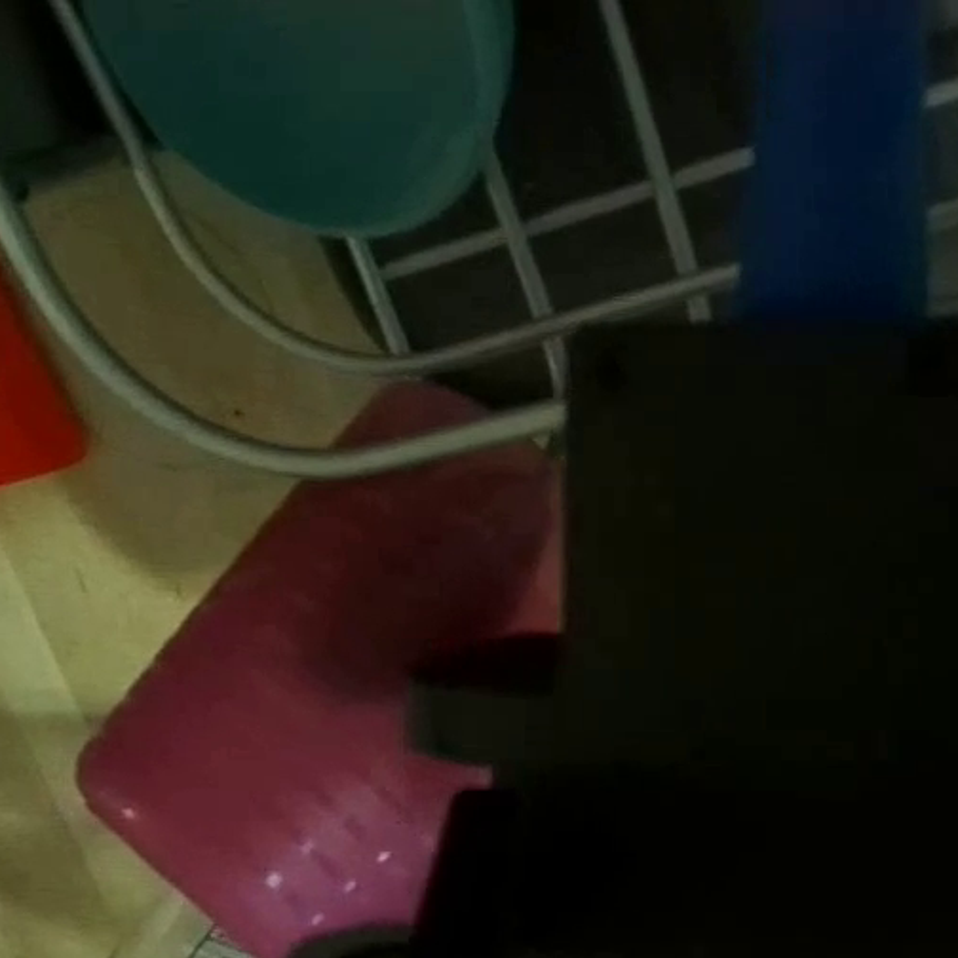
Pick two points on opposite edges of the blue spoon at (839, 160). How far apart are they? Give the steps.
Actual size ≈ 2.0 cm
Edges: (753, 160), (924, 160)
Apparent size = 924 - 753 = 171 px
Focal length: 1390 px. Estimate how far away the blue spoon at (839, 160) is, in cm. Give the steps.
Depth = focal length × actual size / apparent size = 1390 × 2.0 / 171 = 16.3 cm
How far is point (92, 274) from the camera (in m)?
0.343
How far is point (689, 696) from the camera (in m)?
0.151
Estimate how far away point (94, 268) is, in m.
0.342
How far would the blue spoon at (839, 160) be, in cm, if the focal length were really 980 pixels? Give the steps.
Depth = focal length × actual size / apparent size = 980 × 2.0 / 171 = 11.5 cm
